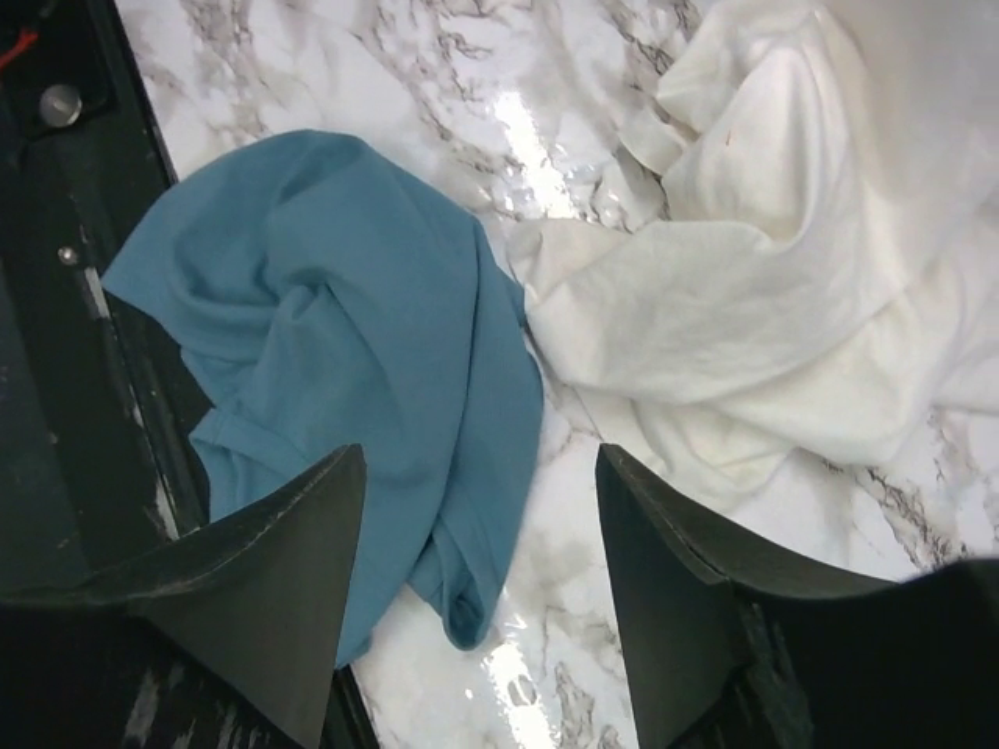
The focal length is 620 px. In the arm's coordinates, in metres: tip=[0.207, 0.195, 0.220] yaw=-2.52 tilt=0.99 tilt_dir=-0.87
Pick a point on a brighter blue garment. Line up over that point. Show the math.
Brighter blue garment: pixel (337, 305)
Spot straight below the gripper: (532, 452)
Error right in the picture ~ -0.095 m
Error up in the picture ~ 0.074 m
Picture right, in the arm's axes = (cos(yaw), sin(yaw)) = (cos(-2.52), sin(-2.52)) = (-0.813, -0.582)
Picture up, in the arm's axes = (-sin(yaw), cos(yaw)) = (0.582, -0.813)
Move = error right * picture right + error up * picture up = -0.095 * (-0.813, -0.582) + 0.074 * (0.582, -0.813) = (0.120, -0.005) m
Target = tip + move = (0.207, 0.195) + (0.120, -0.005) = (0.327, 0.190) m
Length of the move = sqrt(0.120**2 + (-0.005)**2) = 0.120 m
Lined up already (within 0.02 m)? 0.120 >= 0.02, so no
